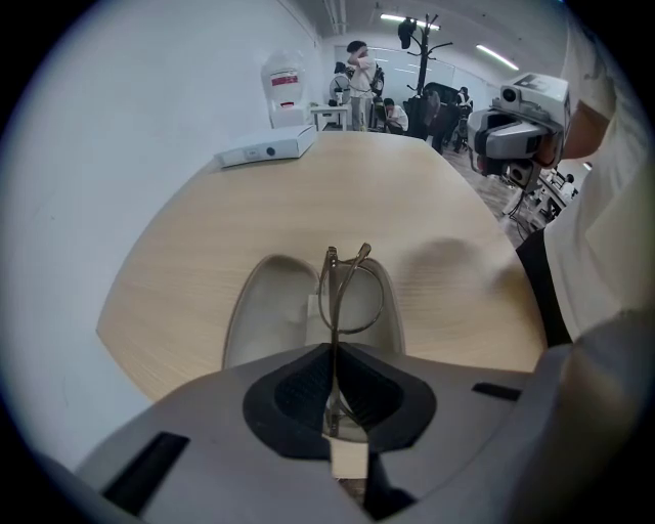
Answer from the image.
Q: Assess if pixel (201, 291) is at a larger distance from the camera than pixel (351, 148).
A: No.
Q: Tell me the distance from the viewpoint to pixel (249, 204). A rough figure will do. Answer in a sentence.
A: It's roughly 30 cm from the lens.
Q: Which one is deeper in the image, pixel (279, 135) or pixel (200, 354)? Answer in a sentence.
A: Pixel (279, 135) lies farther out.
